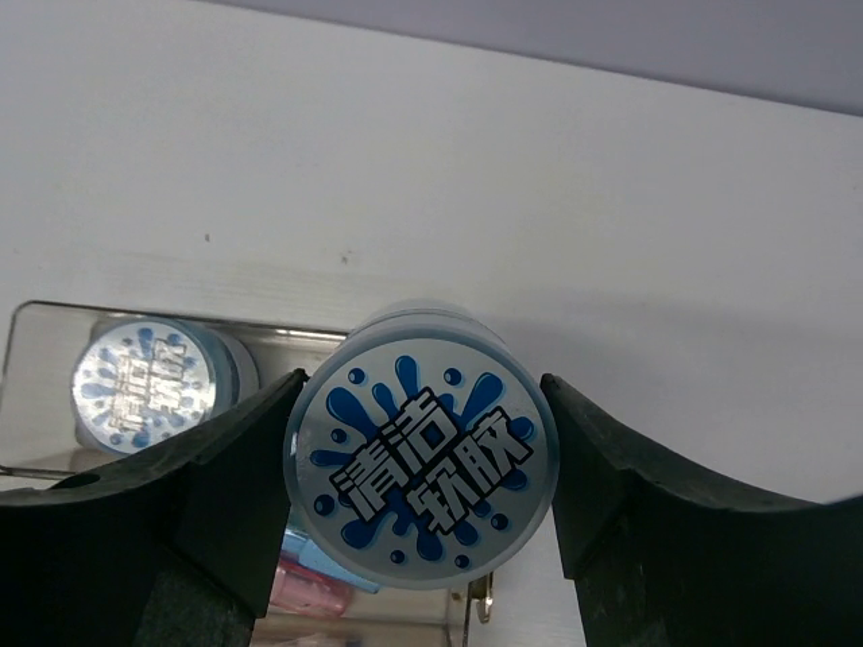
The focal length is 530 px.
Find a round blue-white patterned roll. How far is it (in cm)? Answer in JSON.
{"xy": [421, 445], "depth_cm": 11.9}
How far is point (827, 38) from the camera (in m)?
0.287
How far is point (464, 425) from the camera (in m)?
0.119
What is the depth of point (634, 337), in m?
0.320
